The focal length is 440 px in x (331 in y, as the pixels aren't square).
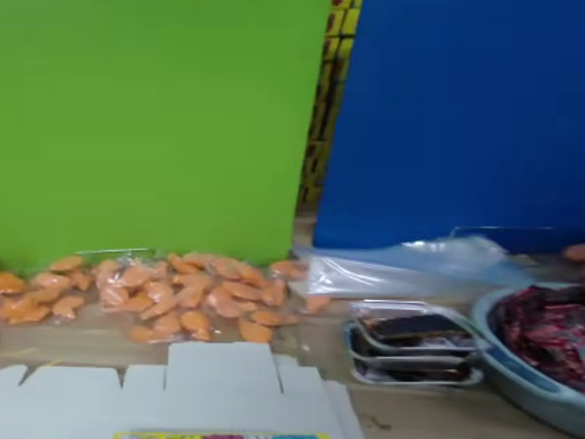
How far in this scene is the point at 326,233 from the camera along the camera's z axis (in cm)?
90.5

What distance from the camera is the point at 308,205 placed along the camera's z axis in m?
1.168

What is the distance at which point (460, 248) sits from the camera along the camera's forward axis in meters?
0.950

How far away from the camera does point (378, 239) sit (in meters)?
0.919

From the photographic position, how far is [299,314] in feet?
2.248

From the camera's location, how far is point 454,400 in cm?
57.6

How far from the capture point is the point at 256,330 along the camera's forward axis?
63.8 cm

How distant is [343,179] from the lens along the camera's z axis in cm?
85.2
